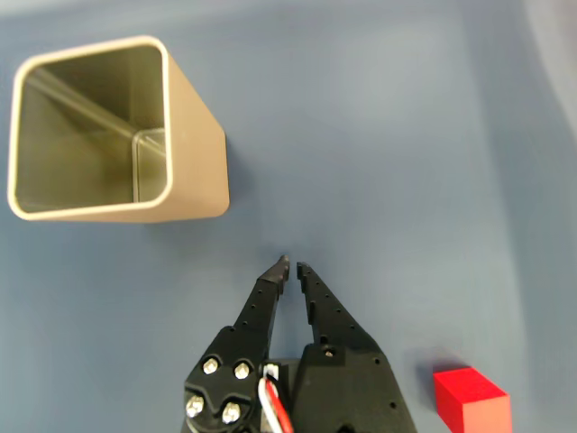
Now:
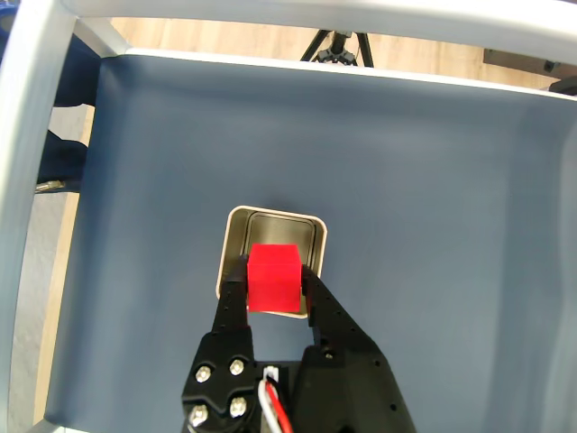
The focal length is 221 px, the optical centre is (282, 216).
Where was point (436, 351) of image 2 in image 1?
[419, 279]
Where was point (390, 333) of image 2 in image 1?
[352, 272]
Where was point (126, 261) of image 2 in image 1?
out of view
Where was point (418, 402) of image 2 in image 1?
[416, 361]
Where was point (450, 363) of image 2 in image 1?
[442, 290]
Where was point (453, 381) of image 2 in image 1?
[453, 314]
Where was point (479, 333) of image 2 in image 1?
[467, 238]
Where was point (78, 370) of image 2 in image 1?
out of view
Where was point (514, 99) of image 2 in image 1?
out of view
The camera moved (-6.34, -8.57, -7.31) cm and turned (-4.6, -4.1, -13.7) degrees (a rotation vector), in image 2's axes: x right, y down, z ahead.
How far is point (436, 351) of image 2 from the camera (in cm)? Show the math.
In image 1: (419, 279)
Lens distortion: small
With the camera's turn undone = (419, 279) rotated by (4.6, 4.1, 13.7) degrees = (420, 296)
Shift in y = 296 - 351 = -55 px
Pixels from centre = 296 - 216 = 80 px
Depth = (focal length * move down - pixels from centre * move ahead) / shift = (221 * (-8.57) - 80 * (-7.31)) / (-55) = (-1893.97 - (-584.8)) / (-55) = -1309.17 / (-55) = 23.8 cm
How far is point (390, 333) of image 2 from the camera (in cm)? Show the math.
In image 1: (352, 272)
Lens distortion: small
With the camera's turn undone = (352, 272) rotated by (4.6, 4.1, 13.7) degrees = (355, 271)
Shift in y = 271 - 333 = -62 px
Pixels from centre = 271 - 216 = 55 px
Depth = (focal length * move down - pixels from centre * move ahead) / shift = (221 * (-8.57) - 55 * (-7.31)) / (-62) = (-1893.97 - (-402.05)) / (-62) = -1491.92 / (-62) = 24.1 cm
